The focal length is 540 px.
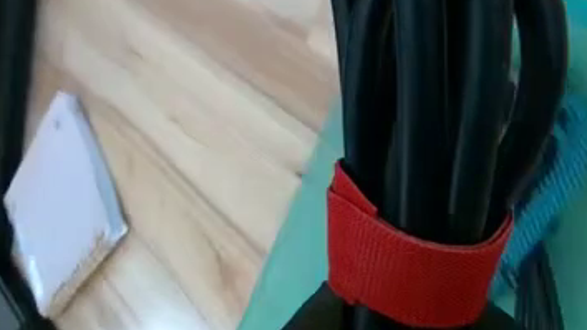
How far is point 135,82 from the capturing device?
37.6 cm

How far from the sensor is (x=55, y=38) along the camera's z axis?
45.3 cm

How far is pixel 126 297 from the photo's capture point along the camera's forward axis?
1.344 feet

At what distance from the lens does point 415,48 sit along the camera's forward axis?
64 mm

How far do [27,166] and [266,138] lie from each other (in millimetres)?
298

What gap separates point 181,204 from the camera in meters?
0.349

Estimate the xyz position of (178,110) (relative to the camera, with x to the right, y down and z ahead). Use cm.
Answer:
(-7.1, -3.3, 34.3)

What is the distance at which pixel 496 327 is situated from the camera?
0.256 feet

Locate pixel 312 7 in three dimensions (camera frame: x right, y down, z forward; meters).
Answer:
(0.010, -0.074, 0.261)

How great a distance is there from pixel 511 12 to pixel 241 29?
0.809 feet

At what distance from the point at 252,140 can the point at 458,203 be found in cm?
23.3

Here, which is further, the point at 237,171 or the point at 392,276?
the point at 237,171

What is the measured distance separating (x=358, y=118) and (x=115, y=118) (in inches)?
13.81

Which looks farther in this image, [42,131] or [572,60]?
[42,131]

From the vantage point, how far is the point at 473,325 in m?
0.079

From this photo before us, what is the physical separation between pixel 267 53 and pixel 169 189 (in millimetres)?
124

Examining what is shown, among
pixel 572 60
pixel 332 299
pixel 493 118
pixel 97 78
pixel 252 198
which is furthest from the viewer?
pixel 97 78

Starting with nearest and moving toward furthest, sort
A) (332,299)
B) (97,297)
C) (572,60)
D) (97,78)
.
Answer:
(332,299) → (572,60) → (97,78) → (97,297)

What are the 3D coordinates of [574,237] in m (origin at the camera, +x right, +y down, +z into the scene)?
(0.099, 0.026, 0.180)

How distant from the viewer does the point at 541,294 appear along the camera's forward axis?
0.565ft

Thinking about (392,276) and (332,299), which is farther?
(332,299)

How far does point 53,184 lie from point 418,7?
44.6 centimetres

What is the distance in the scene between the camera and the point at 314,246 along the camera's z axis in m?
0.269
